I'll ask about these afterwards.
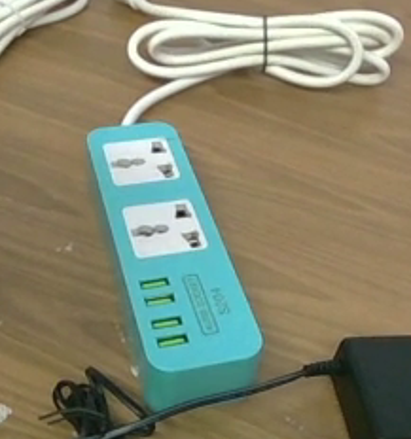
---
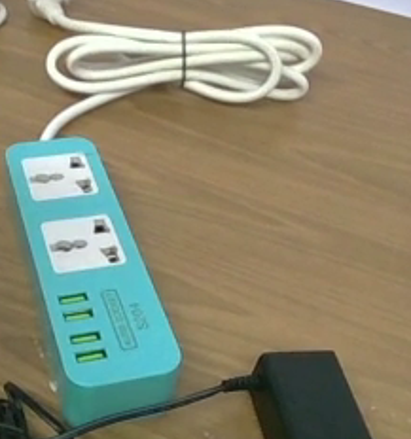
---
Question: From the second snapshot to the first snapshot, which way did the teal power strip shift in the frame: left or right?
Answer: right

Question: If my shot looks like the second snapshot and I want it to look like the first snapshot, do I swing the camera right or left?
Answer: left

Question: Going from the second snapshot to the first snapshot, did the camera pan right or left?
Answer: left

